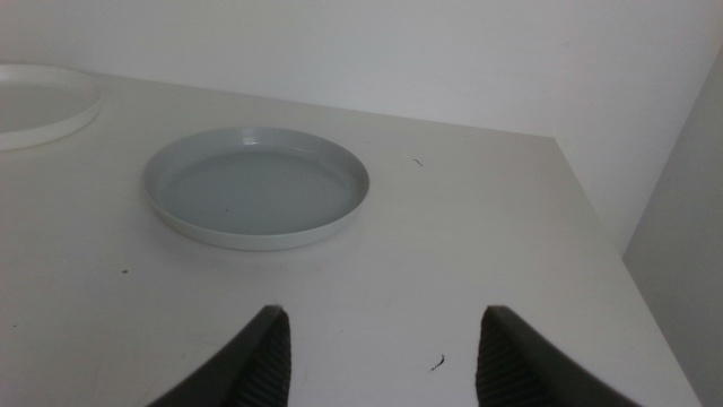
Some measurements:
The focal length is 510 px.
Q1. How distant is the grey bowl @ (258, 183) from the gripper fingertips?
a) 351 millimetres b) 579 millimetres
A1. a

